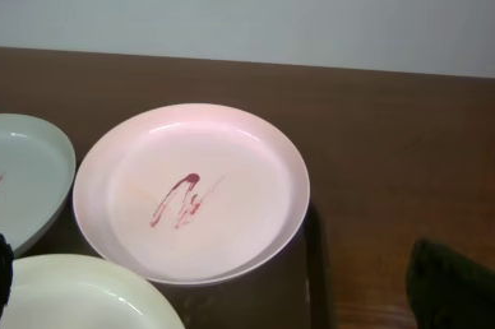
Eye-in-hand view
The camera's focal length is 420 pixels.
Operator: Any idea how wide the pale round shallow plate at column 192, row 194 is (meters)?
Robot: Approximately 0.182 m.
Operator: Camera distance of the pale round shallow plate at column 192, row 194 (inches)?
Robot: It's about 13.6 in away.
